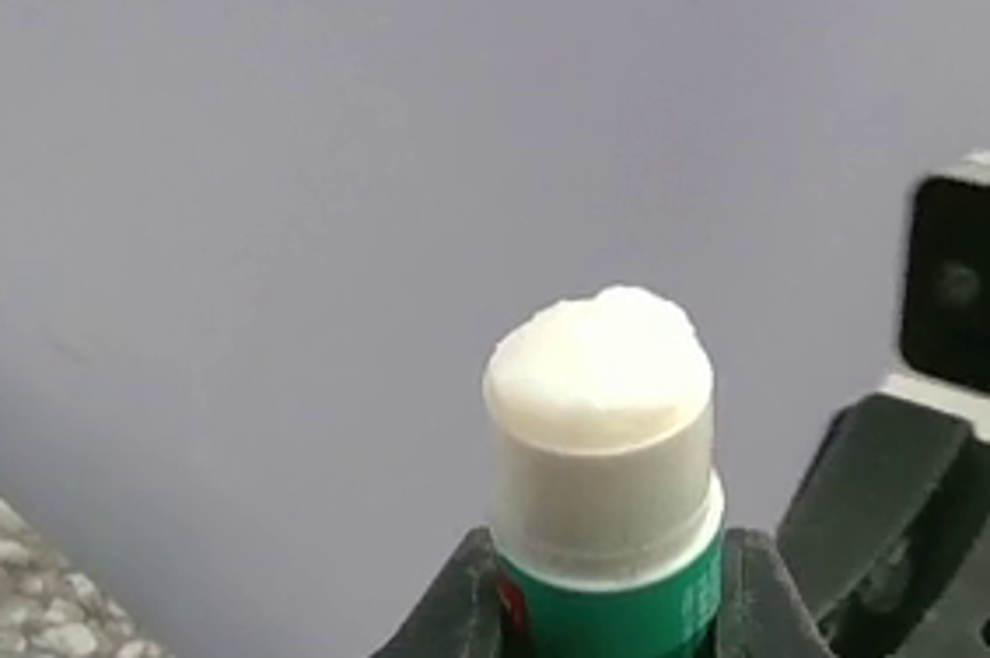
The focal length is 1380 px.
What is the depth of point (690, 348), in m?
0.108
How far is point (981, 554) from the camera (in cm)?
21.2
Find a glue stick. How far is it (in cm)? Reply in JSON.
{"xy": [596, 390], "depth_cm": 10.3}
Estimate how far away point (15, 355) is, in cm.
80.9
